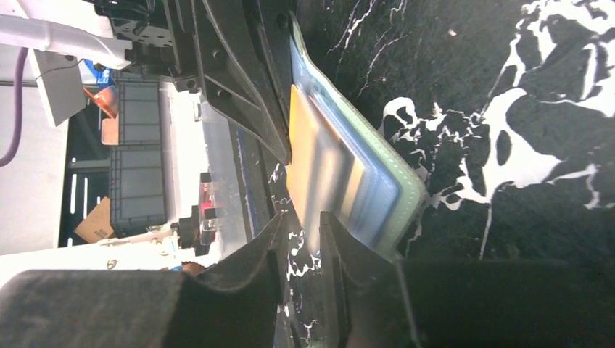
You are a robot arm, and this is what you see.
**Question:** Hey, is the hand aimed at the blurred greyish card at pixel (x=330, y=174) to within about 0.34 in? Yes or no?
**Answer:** no

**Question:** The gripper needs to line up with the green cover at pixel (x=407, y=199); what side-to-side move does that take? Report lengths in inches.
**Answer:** Best guess: 1.5 in to the right.

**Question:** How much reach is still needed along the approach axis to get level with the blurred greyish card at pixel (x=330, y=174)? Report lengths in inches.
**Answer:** About 0.5 in.

